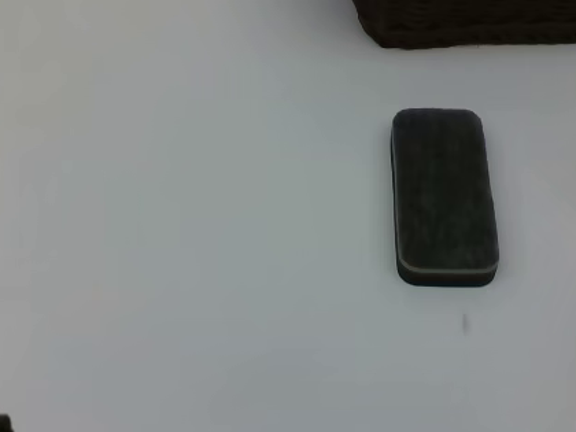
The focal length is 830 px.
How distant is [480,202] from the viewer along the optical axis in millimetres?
437

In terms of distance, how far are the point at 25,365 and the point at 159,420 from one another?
7.4 cm

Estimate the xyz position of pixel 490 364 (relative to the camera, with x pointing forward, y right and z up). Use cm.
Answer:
(40.0, 9.7, -7.1)

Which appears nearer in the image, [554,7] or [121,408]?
[121,408]

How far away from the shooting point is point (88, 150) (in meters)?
0.483

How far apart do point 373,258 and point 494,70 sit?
0.519ft

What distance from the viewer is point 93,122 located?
1.623ft

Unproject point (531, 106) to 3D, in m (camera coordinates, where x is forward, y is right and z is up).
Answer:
(0.497, 0.143, 0.065)

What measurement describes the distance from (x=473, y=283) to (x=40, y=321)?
0.718ft

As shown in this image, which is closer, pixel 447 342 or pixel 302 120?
pixel 447 342

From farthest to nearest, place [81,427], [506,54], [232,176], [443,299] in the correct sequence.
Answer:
[506,54]
[232,176]
[443,299]
[81,427]

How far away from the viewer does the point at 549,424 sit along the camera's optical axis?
38.2 centimetres

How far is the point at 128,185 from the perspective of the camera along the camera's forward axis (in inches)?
18.37

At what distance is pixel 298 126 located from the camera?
0.491 m

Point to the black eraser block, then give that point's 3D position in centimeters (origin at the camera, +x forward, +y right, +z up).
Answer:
(445,198), at (43.9, 8.2, 0.9)

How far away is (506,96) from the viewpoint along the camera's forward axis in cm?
50.1

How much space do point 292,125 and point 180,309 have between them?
0.136m

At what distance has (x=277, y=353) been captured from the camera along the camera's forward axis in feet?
1.329
